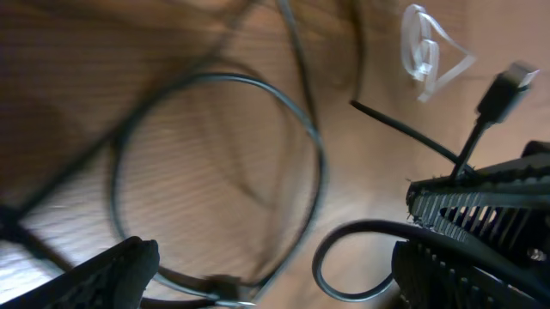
Query: Depth estimate for the surface at (424, 118), please.
A: 48.3 cm
B: 32.8 cm
Result: A
Query: The surface at (241, 41): less than 23 cm from camera?
A: Yes
B: No
Result: A
Query: Of the surface at (354, 196) and the surface at (218, 125), is the latter farther from the camera?
A: No
B: Yes
Result: A
